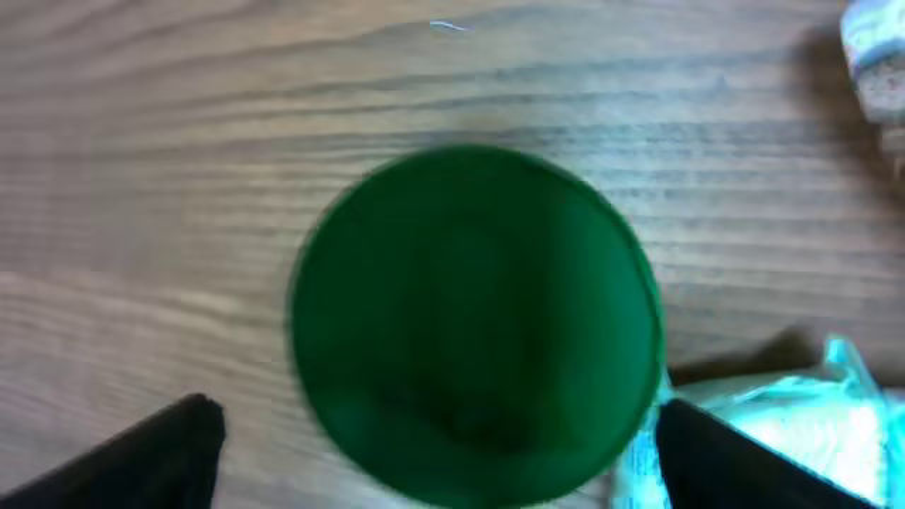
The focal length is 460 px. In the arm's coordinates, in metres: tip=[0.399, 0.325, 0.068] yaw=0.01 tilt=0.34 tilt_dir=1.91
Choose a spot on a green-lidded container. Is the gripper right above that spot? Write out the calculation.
Green-lidded container: pixel (475, 316)
Going straight down, the gripper lands at: (447, 421)
Gap right in the picture ≈ 0.006 m
Gap up in the picture ≈ 0.026 m
Picture right, in the arm's axes = (cos(yaw), sin(yaw)) = (cos(0.01), sin(0.01)) = (1.000, 0.010)
Picture up, in the arm's axes = (-sin(yaw), cos(yaw)) = (-0.010, 1.000)
Move = gap right * picture right + gap up * picture up = 0.006 * (1.000, 0.010) + 0.026 * (-0.010, 1.000) = (0.006, 0.026) m
Goal = tip + move = (0.399, 0.325) + (0.006, 0.026) = (0.405, 0.351) m
Distance to move = sqrt(0.006^2 + 0.026^2) = 0.027 m
Lined up (within 0.02 m)? 0.027 >= 0.02, so no
